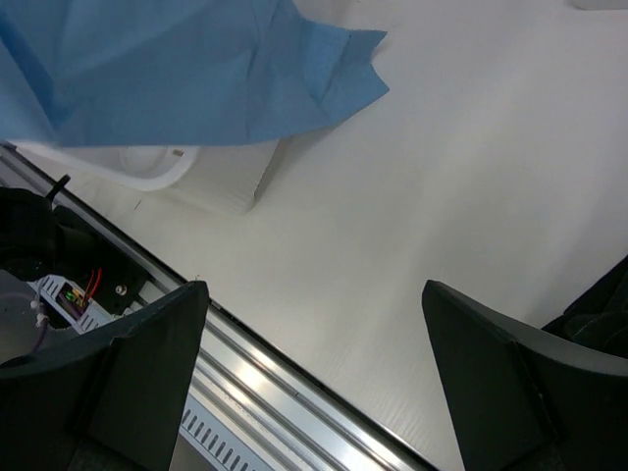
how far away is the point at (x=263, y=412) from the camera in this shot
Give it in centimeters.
Around 40.9 cm.
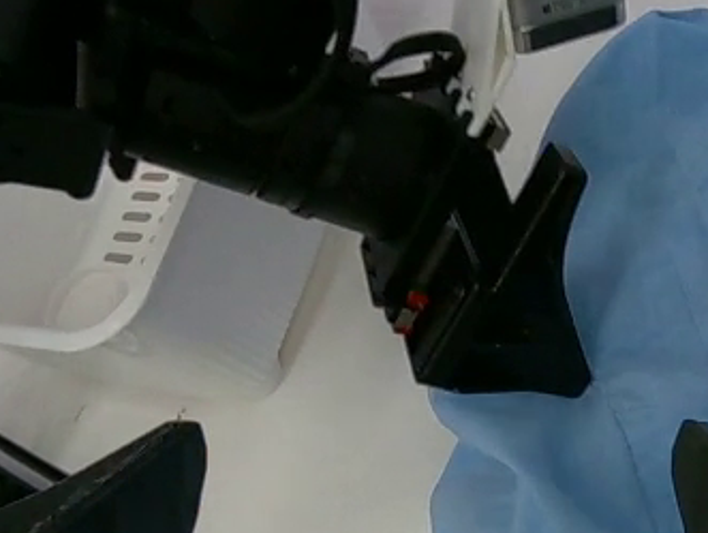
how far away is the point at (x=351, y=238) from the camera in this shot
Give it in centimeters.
Around 60.3 cm.
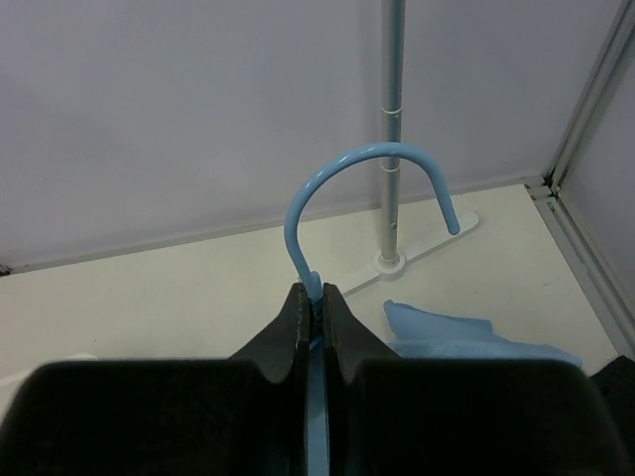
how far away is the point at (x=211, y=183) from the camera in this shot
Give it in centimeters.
Around 70.2 cm.
